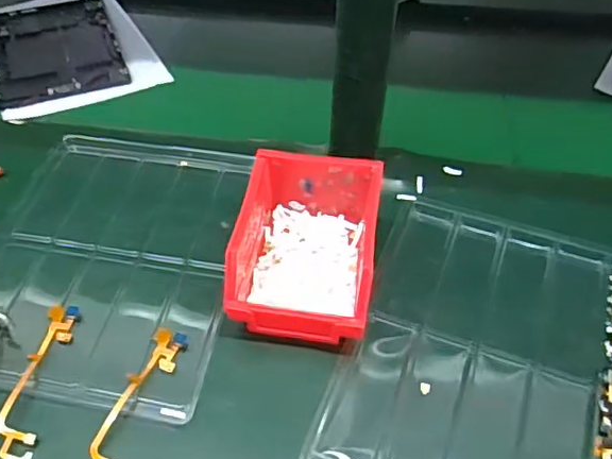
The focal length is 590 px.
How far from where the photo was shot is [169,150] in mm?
612

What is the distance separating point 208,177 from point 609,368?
0.373 metres

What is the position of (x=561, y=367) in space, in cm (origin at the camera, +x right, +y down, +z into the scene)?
(18.6, 10.1, 44.1)

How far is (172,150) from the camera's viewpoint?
2.015 ft

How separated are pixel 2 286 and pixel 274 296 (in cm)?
23.1

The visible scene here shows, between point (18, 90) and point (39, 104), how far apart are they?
0.048 m

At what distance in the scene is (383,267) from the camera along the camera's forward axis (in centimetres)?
50.7

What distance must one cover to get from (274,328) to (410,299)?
118 millimetres

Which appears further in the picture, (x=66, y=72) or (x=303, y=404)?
(x=66, y=72)

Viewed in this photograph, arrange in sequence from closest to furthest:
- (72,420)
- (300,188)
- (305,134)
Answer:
(72,420) → (300,188) → (305,134)

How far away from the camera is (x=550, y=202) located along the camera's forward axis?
0.599m

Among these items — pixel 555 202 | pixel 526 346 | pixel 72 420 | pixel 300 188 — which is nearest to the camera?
pixel 72 420

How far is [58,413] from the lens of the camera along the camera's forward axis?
0.405 m

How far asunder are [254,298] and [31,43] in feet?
1.783

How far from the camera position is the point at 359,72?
0.497 metres

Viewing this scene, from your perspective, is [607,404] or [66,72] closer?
[607,404]

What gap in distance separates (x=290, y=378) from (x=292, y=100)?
1.250 ft

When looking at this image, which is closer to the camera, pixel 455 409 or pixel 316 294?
pixel 455 409

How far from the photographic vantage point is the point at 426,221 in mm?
538

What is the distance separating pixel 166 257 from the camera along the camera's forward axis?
508 millimetres

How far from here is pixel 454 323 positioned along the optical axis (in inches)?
18.30

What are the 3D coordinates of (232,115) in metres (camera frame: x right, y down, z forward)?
(-0.088, -0.134, 0.696)

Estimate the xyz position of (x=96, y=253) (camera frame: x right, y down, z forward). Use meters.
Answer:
(-0.185, 0.021, 0.507)
